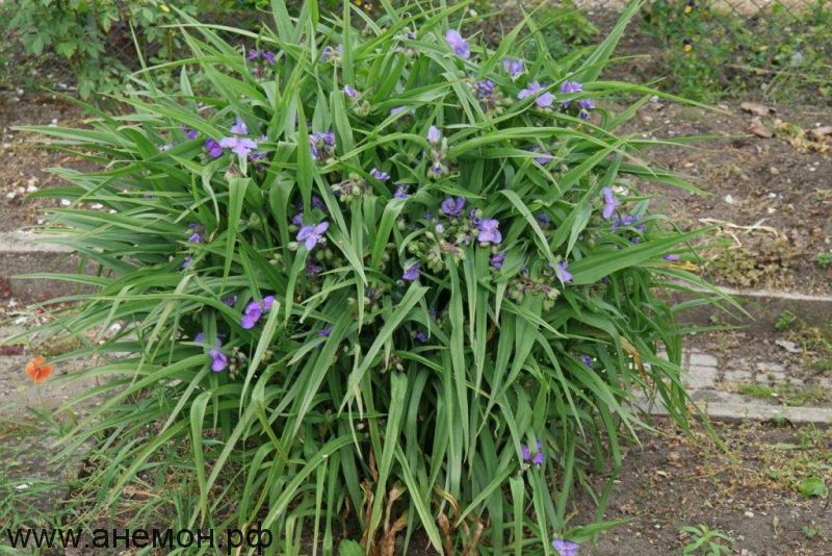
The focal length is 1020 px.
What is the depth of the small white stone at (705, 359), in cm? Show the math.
Edges: (689, 358), (717, 361)
Real size ≈ 11.0 cm
Apparent size = √((717 - 689)² + (361 - 358)²) = 28 px
Depth = focal length × real size / apparent size = 1020 × 11.0 / 28 = 400.7 cm
